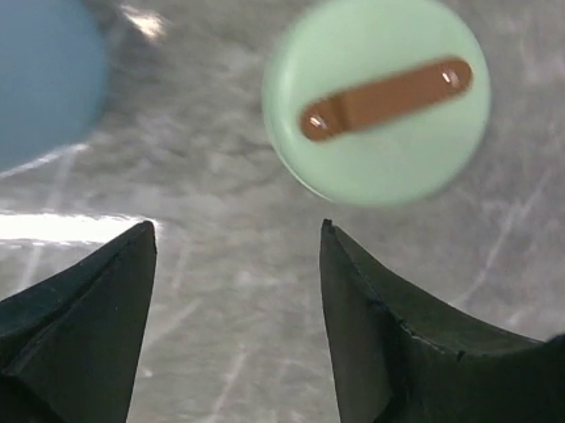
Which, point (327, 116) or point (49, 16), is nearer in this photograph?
point (49, 16)

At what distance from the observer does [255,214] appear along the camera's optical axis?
0.904 feet

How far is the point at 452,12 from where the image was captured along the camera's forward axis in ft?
0.780

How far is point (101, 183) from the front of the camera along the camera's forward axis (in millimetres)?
268

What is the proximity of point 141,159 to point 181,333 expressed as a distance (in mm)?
98

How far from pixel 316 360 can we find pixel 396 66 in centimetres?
16.4

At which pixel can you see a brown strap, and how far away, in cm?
(385, 97), 22.8 cm

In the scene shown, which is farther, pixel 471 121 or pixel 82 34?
pixel 471 121

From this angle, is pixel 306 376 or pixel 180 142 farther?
pixel 306 376

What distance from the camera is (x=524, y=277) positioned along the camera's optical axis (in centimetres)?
29.1

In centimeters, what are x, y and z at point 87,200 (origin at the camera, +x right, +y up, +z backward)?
(-10.4, 0.6, -26.9)

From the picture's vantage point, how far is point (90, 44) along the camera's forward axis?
0.227 metres

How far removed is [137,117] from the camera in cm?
26.1

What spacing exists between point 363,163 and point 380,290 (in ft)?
0.514

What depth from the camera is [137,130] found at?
263 mm

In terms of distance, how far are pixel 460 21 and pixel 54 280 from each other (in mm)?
214

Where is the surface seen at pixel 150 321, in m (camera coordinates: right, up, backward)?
(-0.073, -0.060, -0.286)

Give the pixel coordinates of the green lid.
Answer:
(375, 143)

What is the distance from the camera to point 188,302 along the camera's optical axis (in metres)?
0.285
